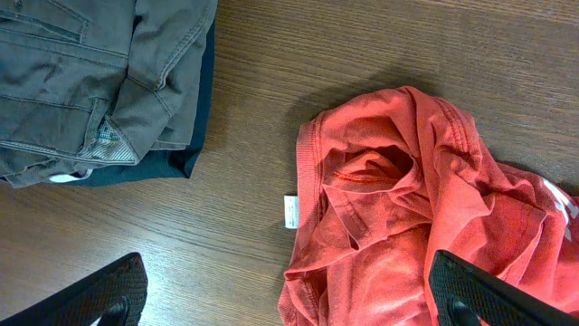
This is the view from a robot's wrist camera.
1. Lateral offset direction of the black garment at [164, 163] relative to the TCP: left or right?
Left
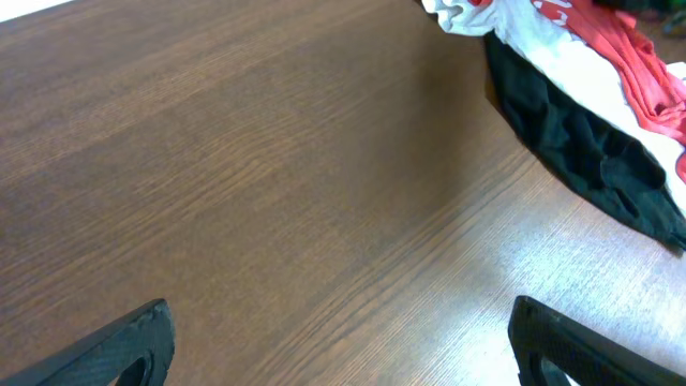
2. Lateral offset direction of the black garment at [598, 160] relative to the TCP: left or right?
Right
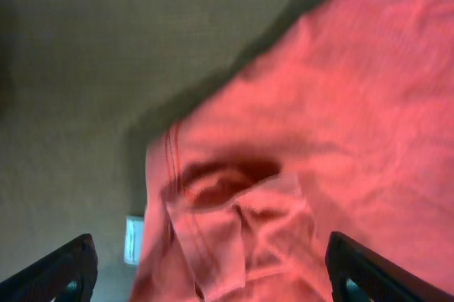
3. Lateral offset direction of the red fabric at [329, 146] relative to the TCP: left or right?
Right
